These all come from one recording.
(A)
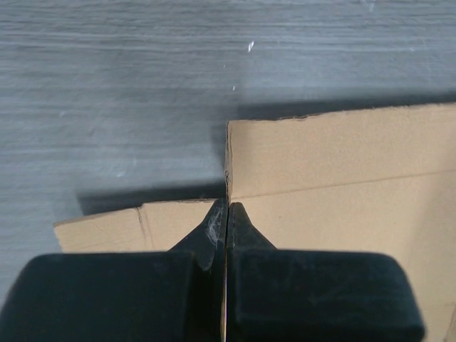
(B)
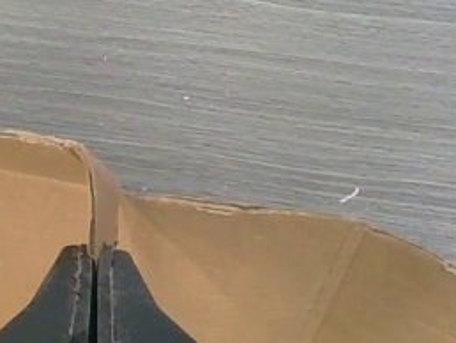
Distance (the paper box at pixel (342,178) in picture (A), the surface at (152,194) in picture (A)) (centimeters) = 14.9
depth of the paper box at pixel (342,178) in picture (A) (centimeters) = 21.9
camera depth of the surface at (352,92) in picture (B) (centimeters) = 39.6
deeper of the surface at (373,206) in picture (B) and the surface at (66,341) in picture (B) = surface at (373,206) in picture (B)
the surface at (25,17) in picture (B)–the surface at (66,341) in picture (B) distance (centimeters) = 35.1
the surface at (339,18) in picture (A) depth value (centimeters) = 17.5
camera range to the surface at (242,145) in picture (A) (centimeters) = 19.6
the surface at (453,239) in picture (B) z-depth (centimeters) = 37.0
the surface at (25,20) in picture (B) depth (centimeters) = 40.6
